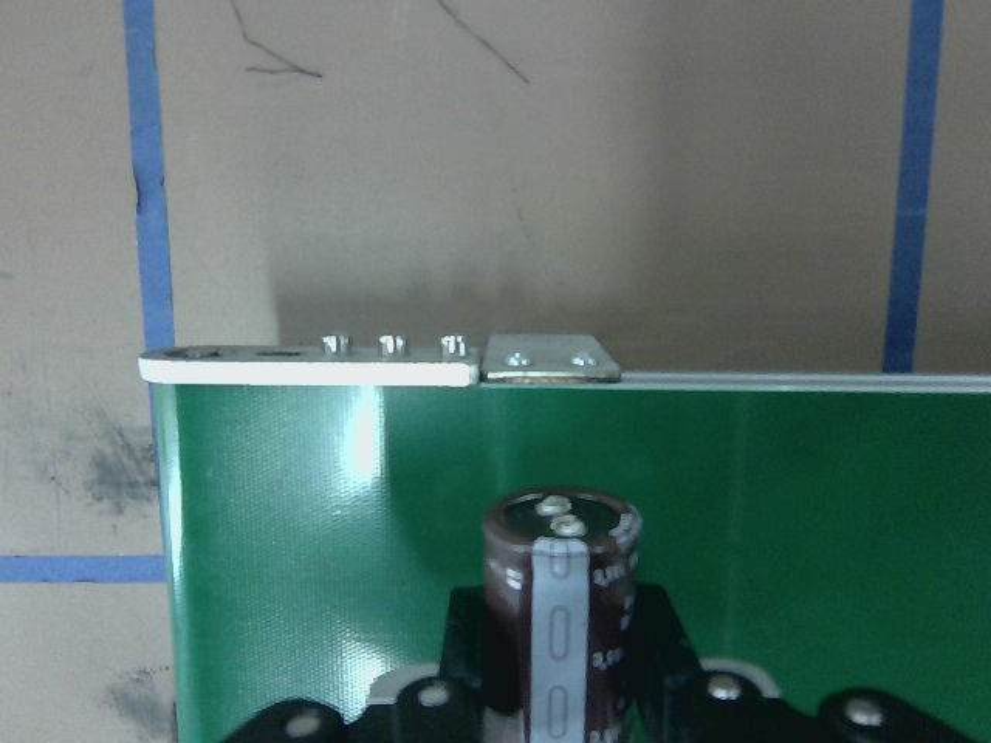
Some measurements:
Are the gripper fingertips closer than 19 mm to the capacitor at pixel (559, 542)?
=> nope
